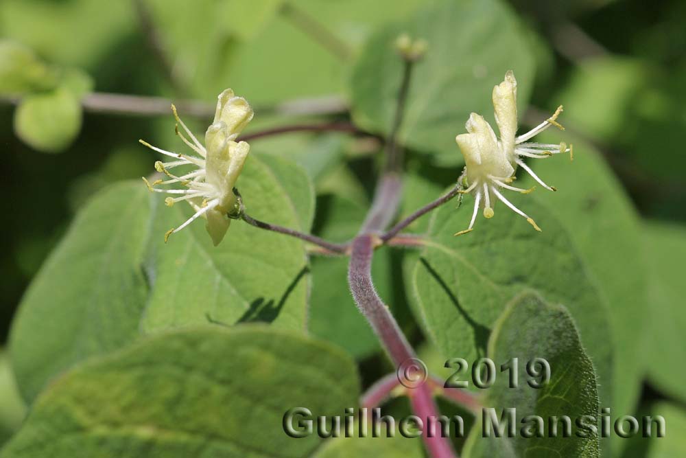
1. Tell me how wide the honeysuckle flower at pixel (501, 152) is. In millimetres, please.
11 millimetres
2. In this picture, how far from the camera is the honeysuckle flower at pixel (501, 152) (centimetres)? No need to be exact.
11 centimetres
